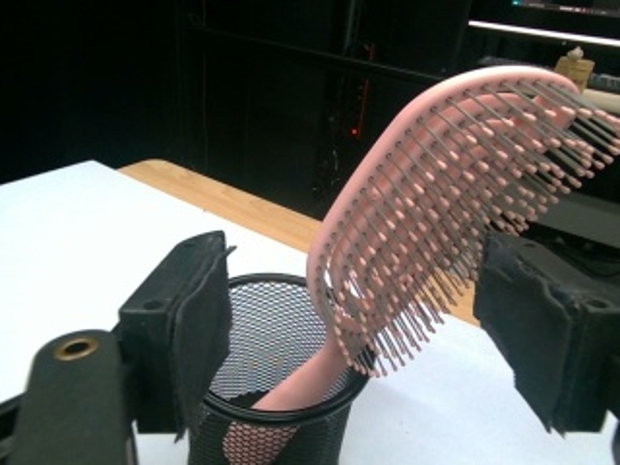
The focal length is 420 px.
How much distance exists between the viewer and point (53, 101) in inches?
44.76

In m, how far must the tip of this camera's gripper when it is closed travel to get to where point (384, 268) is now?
0.028

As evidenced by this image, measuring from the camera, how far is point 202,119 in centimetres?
139.8

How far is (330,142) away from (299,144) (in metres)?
0.171

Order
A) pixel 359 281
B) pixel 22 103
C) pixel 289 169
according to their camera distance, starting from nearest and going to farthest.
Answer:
pixel 359 281 < pixel 22 103 < pixel 289 169

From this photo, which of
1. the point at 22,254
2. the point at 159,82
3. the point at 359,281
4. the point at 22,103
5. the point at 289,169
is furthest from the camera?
the point at 289,169

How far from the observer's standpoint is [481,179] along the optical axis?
0.414 feet

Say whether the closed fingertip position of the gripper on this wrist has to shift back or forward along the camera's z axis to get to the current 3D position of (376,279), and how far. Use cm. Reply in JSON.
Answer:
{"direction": "forward", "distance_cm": 2.4}

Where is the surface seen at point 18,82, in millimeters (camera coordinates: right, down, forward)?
(-726, -374, 1057)

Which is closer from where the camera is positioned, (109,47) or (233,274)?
(233,274)

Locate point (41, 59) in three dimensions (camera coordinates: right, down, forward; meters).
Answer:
(-0.682, -0.442, 1.079)

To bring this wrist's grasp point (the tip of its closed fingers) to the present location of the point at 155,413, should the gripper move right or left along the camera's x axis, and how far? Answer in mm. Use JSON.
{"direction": "left", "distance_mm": 37}

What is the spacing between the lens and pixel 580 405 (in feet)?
0.225

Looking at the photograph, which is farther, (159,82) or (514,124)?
(159,82)

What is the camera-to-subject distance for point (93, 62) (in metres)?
1.184

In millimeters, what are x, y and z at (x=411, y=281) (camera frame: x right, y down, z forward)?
(34, 16, 139)

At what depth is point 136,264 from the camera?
38.1 centimetres

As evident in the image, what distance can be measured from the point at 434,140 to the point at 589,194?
166.8 centimetres

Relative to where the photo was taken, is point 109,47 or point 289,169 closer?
point 109,47

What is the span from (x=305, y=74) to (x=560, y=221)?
105.6 cm

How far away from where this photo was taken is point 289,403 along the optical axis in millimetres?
181

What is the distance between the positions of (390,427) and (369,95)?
1779mm

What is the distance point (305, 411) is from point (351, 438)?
118 millimetres

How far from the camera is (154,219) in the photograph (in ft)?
1.474

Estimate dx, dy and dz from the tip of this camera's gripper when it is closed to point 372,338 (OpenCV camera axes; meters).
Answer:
(0.012, 0.033, 0.045)

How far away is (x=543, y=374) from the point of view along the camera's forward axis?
74mm

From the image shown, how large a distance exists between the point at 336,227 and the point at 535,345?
0.075m
